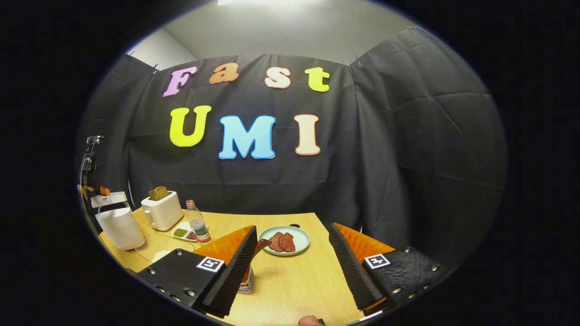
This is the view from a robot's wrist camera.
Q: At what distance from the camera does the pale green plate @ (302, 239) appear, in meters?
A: It's roughly 0.493 m from the lens.
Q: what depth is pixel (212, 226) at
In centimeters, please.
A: Estimated at 57.6 cm.
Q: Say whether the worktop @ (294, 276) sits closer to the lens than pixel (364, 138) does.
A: Yes.
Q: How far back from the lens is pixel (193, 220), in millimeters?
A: About 379 mm from the camera.
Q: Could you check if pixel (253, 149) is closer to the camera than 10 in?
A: No.
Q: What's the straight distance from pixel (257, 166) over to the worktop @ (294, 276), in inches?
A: The distance is about 27.8 in.
